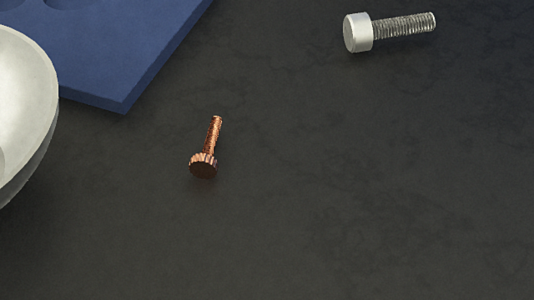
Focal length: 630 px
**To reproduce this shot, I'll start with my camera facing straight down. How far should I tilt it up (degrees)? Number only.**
42

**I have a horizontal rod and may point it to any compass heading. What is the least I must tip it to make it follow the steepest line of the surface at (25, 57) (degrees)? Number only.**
66

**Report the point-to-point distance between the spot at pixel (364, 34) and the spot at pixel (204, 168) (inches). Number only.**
5

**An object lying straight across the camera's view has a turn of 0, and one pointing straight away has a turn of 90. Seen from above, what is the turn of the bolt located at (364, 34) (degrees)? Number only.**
12

